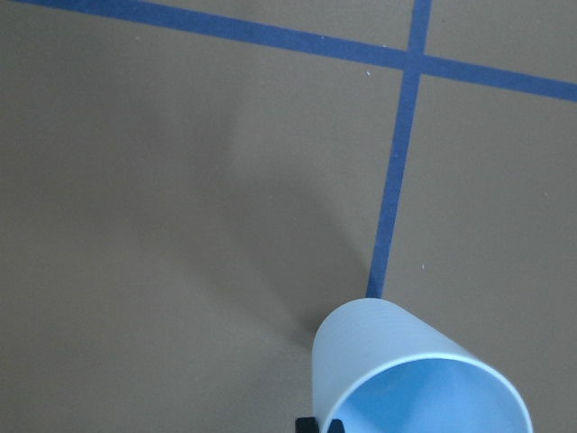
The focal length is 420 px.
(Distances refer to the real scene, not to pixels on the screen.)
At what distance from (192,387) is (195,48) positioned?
0.591 feet

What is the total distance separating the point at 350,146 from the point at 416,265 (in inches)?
3.18

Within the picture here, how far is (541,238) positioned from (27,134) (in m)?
0.29

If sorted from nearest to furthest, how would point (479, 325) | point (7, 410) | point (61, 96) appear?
point (61, 96) < point (7, 410) < point (479, 325)

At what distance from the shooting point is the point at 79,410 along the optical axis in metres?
0.23

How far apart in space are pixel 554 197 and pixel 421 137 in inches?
3.77

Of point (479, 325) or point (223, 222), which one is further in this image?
point (479, 325)

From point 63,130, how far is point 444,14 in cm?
20.3

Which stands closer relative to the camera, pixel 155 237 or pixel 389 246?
pixel 155 237

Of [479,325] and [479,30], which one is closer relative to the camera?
[479,30]

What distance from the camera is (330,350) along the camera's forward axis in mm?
187

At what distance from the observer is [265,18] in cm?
20.7

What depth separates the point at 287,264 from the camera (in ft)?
0.76

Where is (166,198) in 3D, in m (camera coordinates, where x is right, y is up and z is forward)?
(-0.062, 0.010, 0.214)

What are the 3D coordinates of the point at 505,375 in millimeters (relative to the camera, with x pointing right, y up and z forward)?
(141, -102, 271)

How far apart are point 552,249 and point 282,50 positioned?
0.20 m

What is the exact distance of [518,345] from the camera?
26.8 cm

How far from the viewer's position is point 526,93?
0.783 ft

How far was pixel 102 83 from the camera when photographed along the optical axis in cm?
19.9

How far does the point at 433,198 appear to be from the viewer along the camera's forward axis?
0.24m

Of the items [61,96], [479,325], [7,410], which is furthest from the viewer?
[479,325]

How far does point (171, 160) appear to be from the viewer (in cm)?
21.1

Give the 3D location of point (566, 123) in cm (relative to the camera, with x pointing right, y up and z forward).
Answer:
(16.5, 5.6, 24.7)
